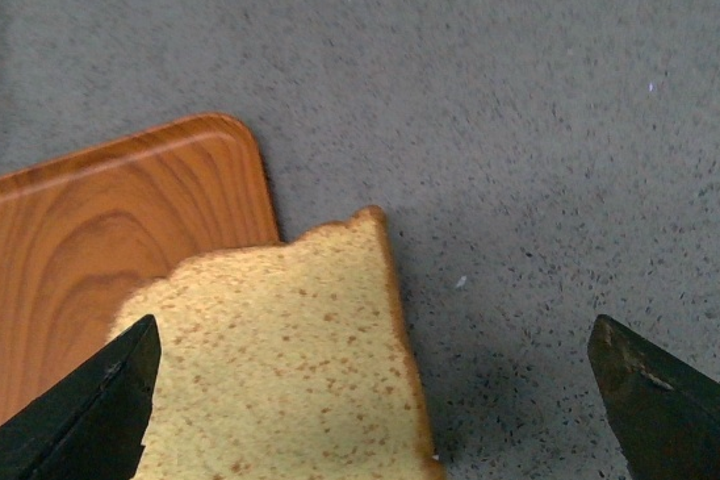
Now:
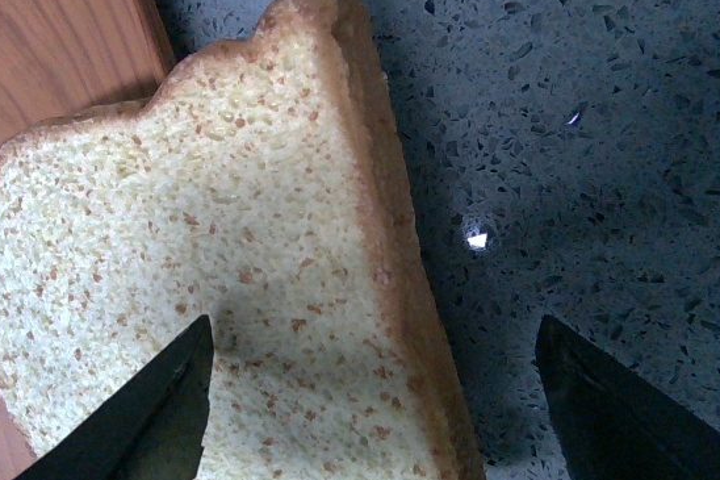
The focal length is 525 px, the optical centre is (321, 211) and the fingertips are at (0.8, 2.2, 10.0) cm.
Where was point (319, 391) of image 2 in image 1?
[359, 372]
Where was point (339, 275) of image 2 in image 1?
[375, 313]
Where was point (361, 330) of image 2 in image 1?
[383, 337]
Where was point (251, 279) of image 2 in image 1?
[331, 318]
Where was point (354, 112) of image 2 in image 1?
[387, 250]
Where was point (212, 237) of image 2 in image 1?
[313, 299]
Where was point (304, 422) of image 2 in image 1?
[348, 392]
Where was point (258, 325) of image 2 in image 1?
[330, 341]
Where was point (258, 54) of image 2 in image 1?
[350, 226]
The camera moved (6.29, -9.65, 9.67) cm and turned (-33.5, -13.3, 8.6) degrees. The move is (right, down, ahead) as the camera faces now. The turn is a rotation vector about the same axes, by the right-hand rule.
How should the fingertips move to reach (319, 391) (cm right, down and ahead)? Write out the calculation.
In image 1: (359, 372)
Lens distortion: small
Without the rotation = (359, 372) rotated by (33.5, 13.3, -8.6) degrees = (490, 38)
Disparity in y = 38 - 391 = -353 px
Pixels from centre = 38 - 211 = -173 px
Depth = (focal length · move down - pixels from centre · move ahead) / disparity = (525 · (-9.65) - (-173) · 9.67) / (-353) = (-5066.25 - (-1672.91)) / (-353) = -3393.34 / (-353) = 9.6 cm
Right of the camera = (x - centre x) · depth / focal length = (319 - 321) · 9.6 / 525 = 0.0 cm
Down from the camera = (y - centre y) · depth / focal length = (391 - 211) · 9.6 / 525 = 3.3 cm
From the fingertips = (right, down, depth) - fingertips = (0.0, 3.3, 9.6) - (0.8, 2.2, 10.0) = (-0.8, 1.1, -0.4) cm
Between the fingers? yes
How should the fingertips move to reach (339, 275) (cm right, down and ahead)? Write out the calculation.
In image 1: (375, 313)
Lens distortion: small
Without the rotation = (375, 313) rotated by (33.5, 13.3, -8.6) degrees = (507, -32)
Disparity in y = -32 - 275 = -307 px
Pixels from centre = -32 - 211 = -243 px
Depth = (focal length · move down - pixels from centre · move ahead) / disparity = (525 · (-9.65) - (-243) · 9.67) / (-307) = (-5066.25 - (-2349.81)) / (-307) = -2716.44 / (-307) = 8.8 cm
Right of the camera = (x - centre x) · depth / focal length = (339 - 321) · 8.8 / 525 = 0.3 cm
Down from the camera = (y - centre y) · depth / focal length = (275 - 211) · 8.8 / 525 = 1.1 cm
From the fingertips = (right, down, depth) - fingertips = (0.3, 1.1, 8.8) - (0.8, 2.2, 10.0) = (-0.5, -1.1, -1.2) cm
Between the fingers? maybe
